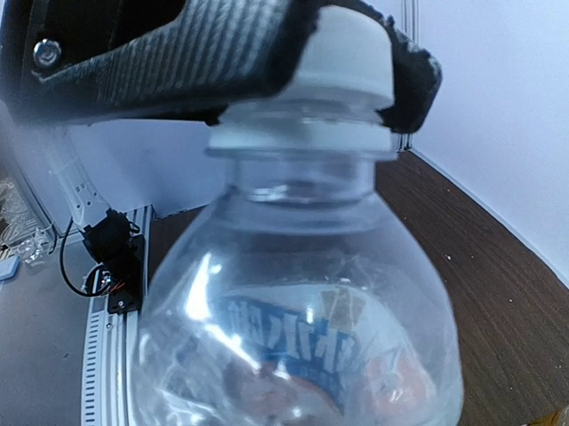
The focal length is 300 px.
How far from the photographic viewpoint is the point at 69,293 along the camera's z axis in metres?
0.491

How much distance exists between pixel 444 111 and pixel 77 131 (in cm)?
86.0

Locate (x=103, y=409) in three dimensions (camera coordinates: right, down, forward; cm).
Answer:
(-27.0, 29.0, 31.5)

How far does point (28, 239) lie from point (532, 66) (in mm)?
1220

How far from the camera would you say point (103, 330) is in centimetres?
42.6

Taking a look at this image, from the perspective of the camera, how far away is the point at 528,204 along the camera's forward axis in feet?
1.532

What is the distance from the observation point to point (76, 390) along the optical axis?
33.3cm

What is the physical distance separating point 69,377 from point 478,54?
3.182 feet

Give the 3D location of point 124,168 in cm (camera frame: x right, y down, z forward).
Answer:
(-38.6, -10.1, 63.1)

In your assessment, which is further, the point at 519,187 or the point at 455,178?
the point at 455,178

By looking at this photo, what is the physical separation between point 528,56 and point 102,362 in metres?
0.896

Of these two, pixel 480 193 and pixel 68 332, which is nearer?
pixel 68 332

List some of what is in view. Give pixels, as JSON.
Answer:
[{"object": "clear bottle", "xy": [302, 329]}, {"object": "white cap", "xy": [342, 49]}]

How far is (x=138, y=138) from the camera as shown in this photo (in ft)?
1.973

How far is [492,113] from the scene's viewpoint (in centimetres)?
50.2

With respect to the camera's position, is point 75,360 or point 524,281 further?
point 524,281

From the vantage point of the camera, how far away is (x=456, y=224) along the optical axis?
0.538 m

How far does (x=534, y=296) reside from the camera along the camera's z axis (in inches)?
14.89
